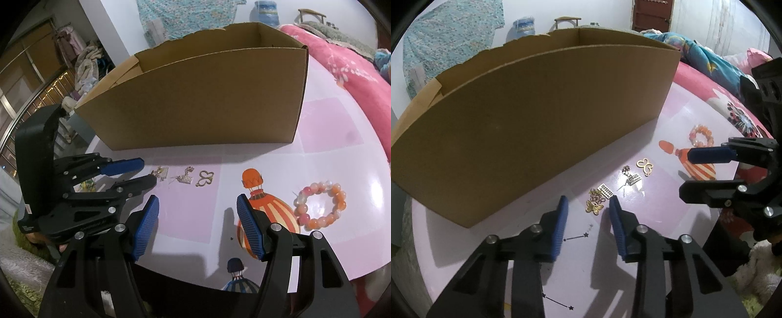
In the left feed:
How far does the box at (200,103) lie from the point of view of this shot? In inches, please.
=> 5.1 inches
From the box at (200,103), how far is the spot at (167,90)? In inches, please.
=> 1.3 inches
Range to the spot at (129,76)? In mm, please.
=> 271 millimetres
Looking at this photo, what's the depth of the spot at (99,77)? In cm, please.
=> 137.4 centimetres
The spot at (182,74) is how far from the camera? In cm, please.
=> 10.6 centimetres
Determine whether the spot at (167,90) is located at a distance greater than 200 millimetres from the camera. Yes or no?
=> No
